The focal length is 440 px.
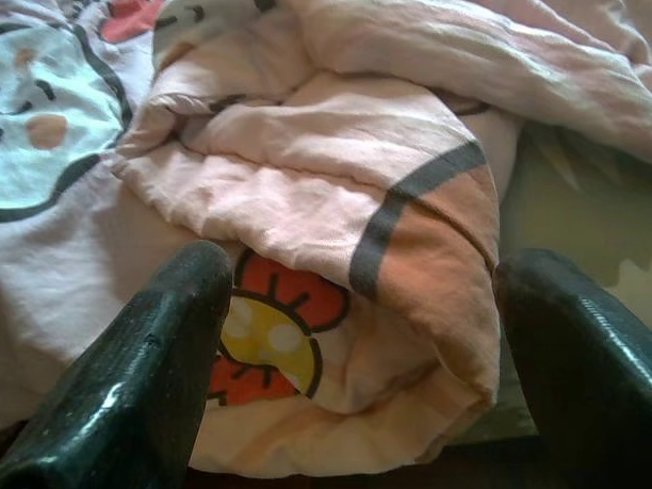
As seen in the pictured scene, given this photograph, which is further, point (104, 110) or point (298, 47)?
point (104, 110)

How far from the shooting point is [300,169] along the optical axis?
18.6 cm

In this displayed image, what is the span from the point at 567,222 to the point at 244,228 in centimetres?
15.3

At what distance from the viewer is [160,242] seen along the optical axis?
21.5 cm

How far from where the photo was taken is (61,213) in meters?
0.232

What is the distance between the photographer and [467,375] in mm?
142

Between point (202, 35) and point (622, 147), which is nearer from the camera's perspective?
point (622, 147)

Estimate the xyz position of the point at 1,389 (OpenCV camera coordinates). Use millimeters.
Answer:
(-192, 86, 253)

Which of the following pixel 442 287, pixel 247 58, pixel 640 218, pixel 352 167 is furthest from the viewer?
pixel 247 58

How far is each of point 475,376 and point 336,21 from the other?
16.2 cm

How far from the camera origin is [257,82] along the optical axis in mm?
230

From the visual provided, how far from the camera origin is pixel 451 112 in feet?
0.581

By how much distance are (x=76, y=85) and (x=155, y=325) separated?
0.287 metres

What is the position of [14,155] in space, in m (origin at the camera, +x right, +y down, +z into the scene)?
(-0.182, -0.052, 0.250)

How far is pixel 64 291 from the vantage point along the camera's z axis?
221 mm

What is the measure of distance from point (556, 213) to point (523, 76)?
0.069 m

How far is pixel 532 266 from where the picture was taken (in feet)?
0.285
